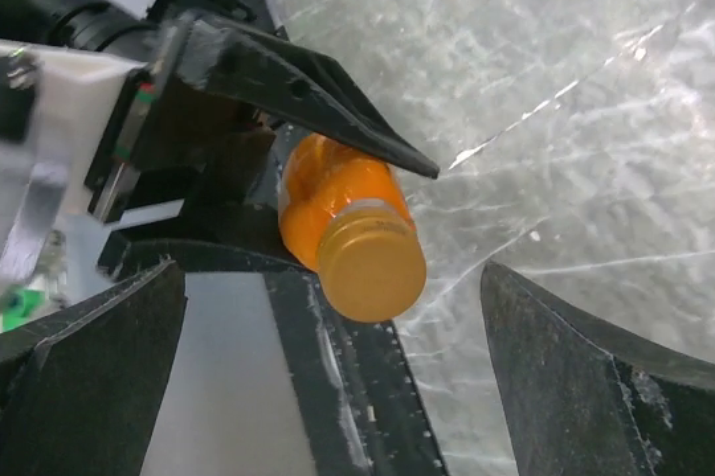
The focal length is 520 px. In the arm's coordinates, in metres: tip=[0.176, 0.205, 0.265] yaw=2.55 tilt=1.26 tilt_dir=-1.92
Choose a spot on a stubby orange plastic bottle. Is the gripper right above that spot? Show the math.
Stubby orange plastic bottle: at (346, 222)
Spot straight below the gripper: (426, 293)
Error right in the picture ≈ -0.021 m
Error up in the picture ≈ 0.026 m
Picture right, in the arm's axes = (cos(yaw), sin(yaw)) = (cos(2.55), sin(2.55)) = (-0.830, 0.558)
Picture up, in the arm's axes = (-sin(yaw), cos(yaw)) = (-0.558, -0.830)
Move = error right * picture right + error up * picture up = -0.021 * (-0.830, 0.558) + 0.026 * (-0.558, -0.830) = (0.003, -0.033) m
Target = tip + move = (0.176, 0.205) + (0.003, -0.033) = (0.179, 0.172) m
Length of the move = sqrt(0.003^2 + (-0.033)^2) = 0.033 m
Lined up (within 0.02 m)? 0.033 >= 0.02, so no
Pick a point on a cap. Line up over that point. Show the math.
Cap: at (372, 266)
Spot straight below the gripper: (426, 293)
Error right in the picture ≈ -0.012 m
Error up in the picture ≈ 0.009 m
Picture right, in the arm's axes = (cos(yaw), sin(yaw)) = (cos(2.55), sin(2.55)) = (-0.830, 0.558)
Picture up, in the arm's axes = (-sin(yaw), cos(yaw)) = (-0.558, -0.830)
Move = error right * picture right + error up * picture up = -0.012 * (-0.830, 0.558) + 0.009 * (-0.558, -0.830) = (0.005, -0.014) m
Target = tip + move = (0.176, 0.205) + (0.005, -0.014) = (0.181, 0.191) m
Length of the move = sqrt(0.005^2 + (-0.014)^2) = 0.015 m
Already lined up (within 0.02 m)? 0.015 < 0.02, so yes
